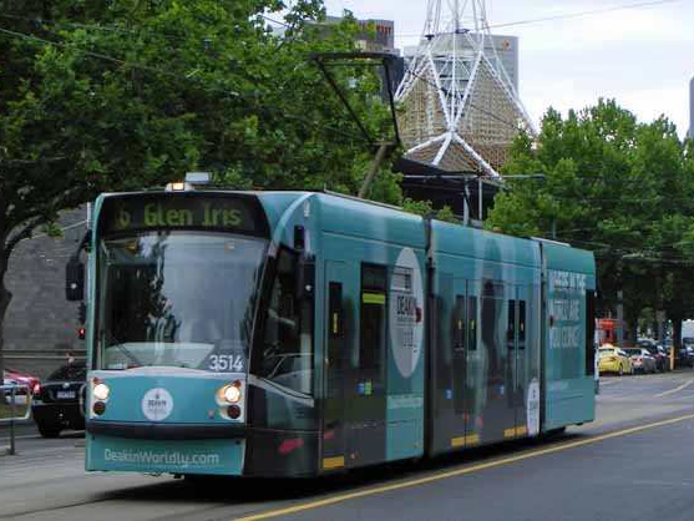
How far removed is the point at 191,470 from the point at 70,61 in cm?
1743

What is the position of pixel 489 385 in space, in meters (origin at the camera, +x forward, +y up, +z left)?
(19.98, -1.64, -1.85)

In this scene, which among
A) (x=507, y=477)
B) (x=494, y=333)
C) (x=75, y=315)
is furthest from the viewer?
(x=75, y=315)

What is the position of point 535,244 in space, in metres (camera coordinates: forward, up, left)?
(22.33, 0.23, -2.74)

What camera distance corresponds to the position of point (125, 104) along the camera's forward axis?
3095cm

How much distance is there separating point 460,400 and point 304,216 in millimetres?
5124

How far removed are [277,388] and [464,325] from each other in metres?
5.32

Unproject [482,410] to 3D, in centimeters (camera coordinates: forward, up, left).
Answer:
(1970, -193, -175)

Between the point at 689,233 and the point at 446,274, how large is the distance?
61888 mm

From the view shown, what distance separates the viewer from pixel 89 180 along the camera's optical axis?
32.4 meters

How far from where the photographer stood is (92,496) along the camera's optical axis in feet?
48.7

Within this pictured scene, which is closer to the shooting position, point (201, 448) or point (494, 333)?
point (201, 448)

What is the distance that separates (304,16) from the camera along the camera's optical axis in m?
36.9

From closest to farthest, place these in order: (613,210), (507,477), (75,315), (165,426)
(165,426)
(507,477)
(75,315)
(613,210)

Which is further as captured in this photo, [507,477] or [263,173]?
[263,173]

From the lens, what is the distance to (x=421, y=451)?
1759 centimetres

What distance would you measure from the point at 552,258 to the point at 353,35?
1449cm

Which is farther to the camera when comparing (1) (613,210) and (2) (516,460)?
(1) (613,210)

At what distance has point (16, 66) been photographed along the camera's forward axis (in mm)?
32790

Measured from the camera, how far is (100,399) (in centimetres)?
1414

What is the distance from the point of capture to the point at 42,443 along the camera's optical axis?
26.1 m

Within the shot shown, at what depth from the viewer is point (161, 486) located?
16126mm

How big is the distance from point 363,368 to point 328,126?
20086 mm
